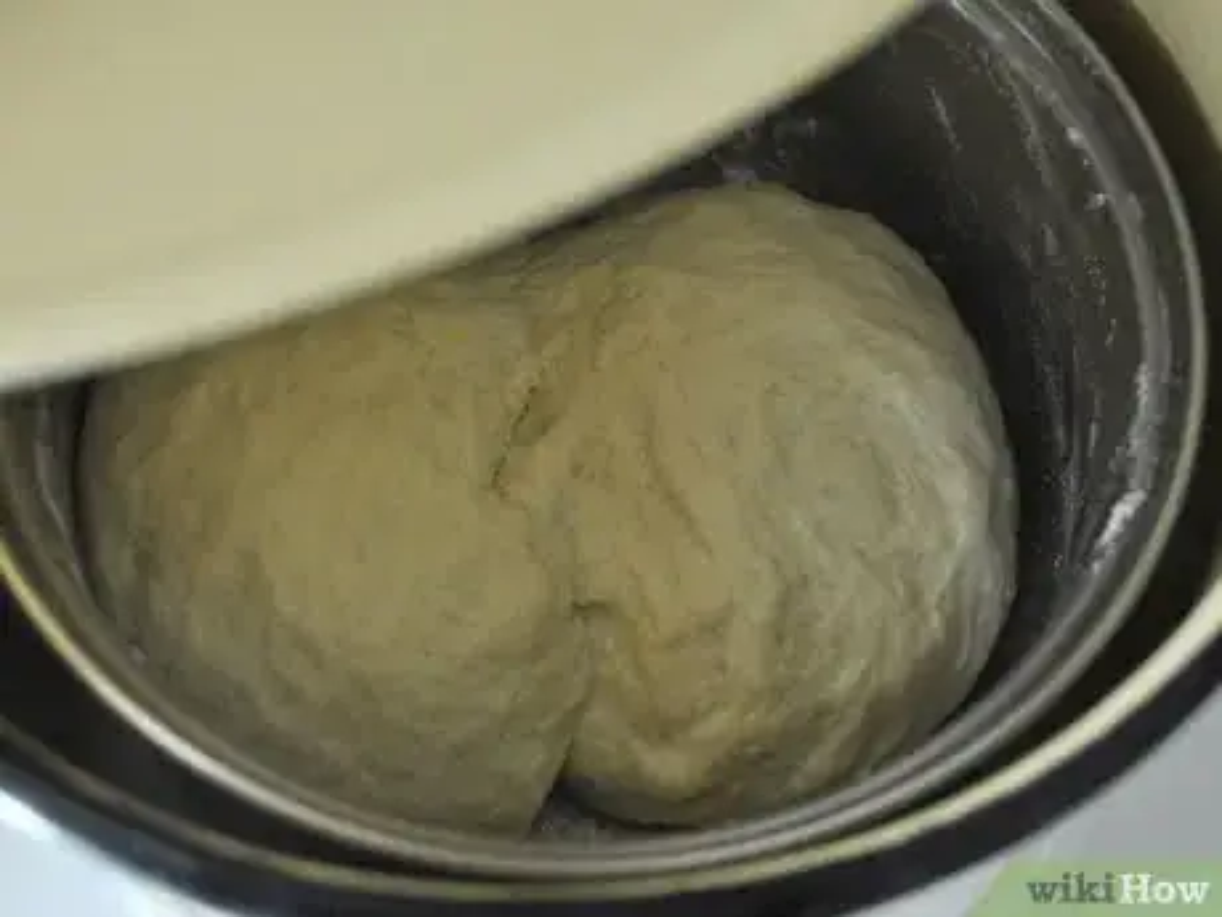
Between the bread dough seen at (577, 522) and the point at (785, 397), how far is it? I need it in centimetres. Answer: 4.5 centimetres
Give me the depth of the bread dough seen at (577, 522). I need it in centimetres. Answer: 43.5 centimetres
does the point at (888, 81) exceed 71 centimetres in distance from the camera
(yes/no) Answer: no
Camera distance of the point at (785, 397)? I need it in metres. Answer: 0.443 metres
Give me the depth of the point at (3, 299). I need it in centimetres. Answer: 28.9 centimetres
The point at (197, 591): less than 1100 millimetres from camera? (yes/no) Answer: yes
